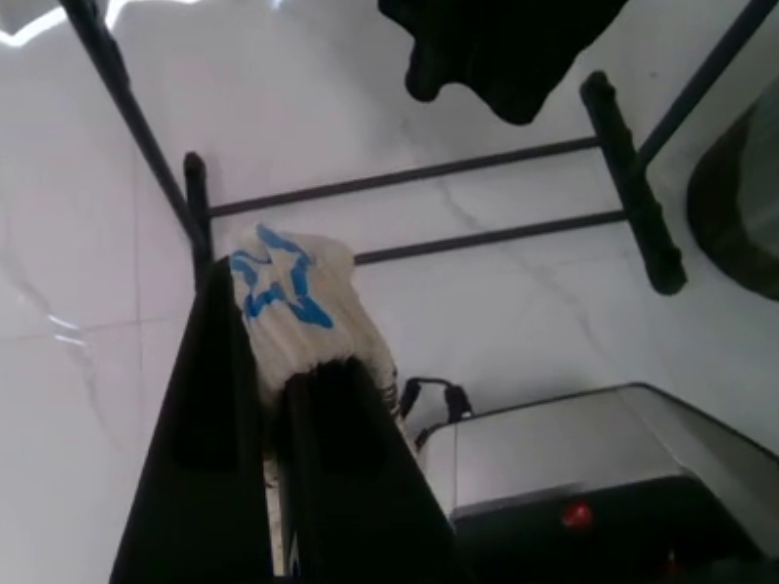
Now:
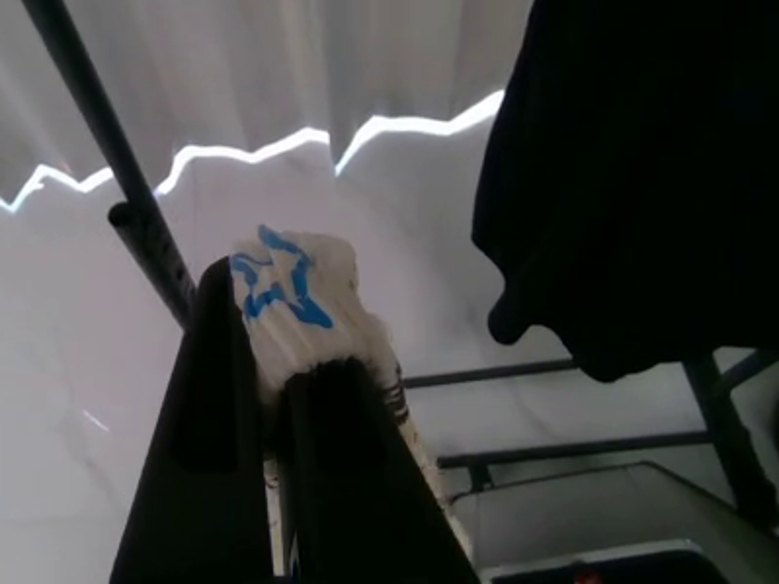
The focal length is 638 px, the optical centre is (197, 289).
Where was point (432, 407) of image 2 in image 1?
[366, 212]
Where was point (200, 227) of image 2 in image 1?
[135, 62]
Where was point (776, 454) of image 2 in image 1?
[684, 226]
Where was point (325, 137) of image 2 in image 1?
out of view
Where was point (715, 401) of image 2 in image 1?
[631, 182]
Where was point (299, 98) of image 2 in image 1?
out of view
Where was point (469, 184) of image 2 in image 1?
hidden
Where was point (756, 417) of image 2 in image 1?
[668, 195]
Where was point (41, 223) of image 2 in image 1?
out of view
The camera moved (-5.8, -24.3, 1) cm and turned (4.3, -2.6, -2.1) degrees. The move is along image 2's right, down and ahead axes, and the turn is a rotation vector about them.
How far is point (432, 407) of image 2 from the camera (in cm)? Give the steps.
Same point in image 1: (366, 212)
Lens distortion: small
With the camera's turn undone = (366, 212) rotated by (-4.3, 2.6, 2.1) degrees = (398, 266)
Disparity in y = 266 − 407 = -141 px
Pixels from centre = 266 − 289 = -23 px
Depth = (focal length × move down − pixels from centre × move ahead) / disparity = (638 × (-24.3) − (-23) × 1) / (-141) = (-15503.4 − (-23)) / (-141) = -15480.4 / (-141) = 109.8 cm
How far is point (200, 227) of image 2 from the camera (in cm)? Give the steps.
Same point in image 1: (135, 62)
Lens distortion: small
With the camera's turn undone = (135, 62) rotated by (-4.3, 2.6, 2.1) degrees = (172, 114)
Disparity in y = 114 − 227 = -113 px
Pixels from centre = 114 − 289 = -175 px
Depth = (focal length × move down − pixels from centre × move ahead) / disparity = (638 × (-24.3) − (-175) × 1) / (-113) = (-15503.4 − (-175)) / (-113) = -15328.4 / (-113) = 135.6 cm
